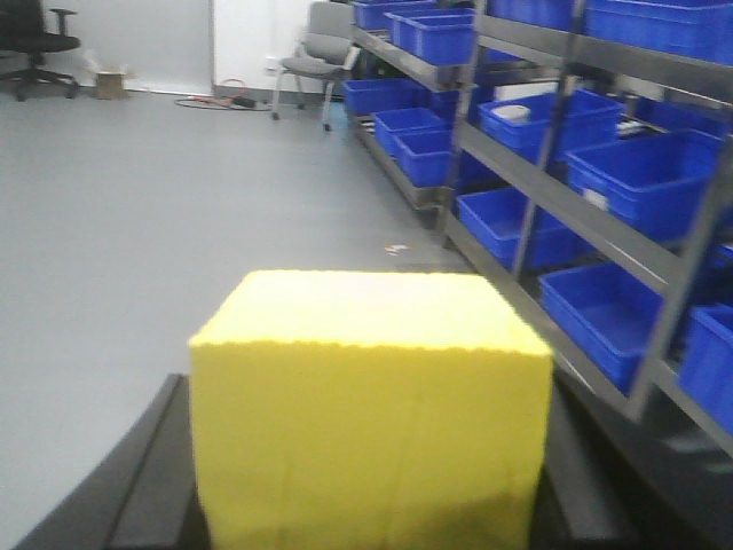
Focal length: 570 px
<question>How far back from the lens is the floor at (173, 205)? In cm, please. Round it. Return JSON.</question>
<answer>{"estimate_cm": 248}</answer>
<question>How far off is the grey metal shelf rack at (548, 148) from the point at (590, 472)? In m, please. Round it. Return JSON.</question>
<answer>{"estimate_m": 1.73}</answer>
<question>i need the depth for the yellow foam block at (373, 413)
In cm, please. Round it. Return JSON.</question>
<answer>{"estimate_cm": 8}</answer>
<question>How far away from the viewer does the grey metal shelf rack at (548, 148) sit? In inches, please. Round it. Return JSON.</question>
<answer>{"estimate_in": 67}</answer>
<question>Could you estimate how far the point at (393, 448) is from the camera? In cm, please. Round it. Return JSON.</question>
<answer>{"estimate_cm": 8}</answer>
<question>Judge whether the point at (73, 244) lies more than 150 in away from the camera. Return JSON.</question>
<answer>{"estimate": false}</answer>
